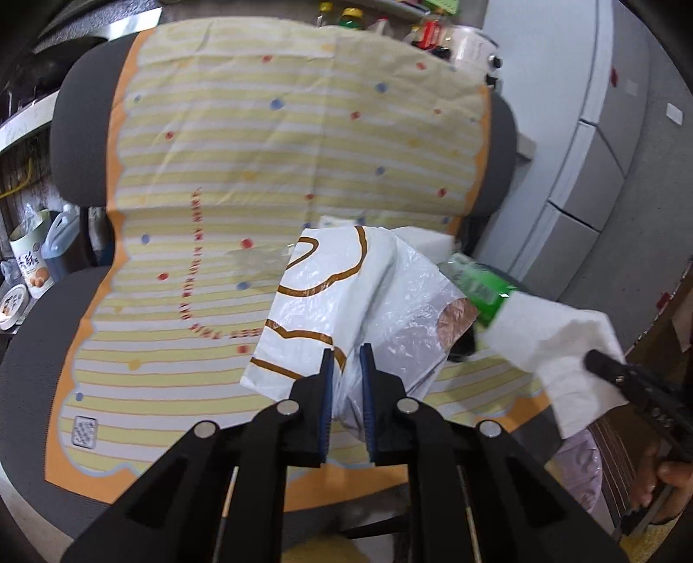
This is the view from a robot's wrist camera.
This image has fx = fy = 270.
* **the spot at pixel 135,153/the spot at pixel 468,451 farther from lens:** The spot at pixel 135,153.
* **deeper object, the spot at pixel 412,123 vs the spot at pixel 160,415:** The spot at pixel 412,123.
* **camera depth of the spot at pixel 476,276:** 320 millimetres.
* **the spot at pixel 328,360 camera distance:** 109 millimetres.
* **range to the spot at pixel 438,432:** 64 millimetres.
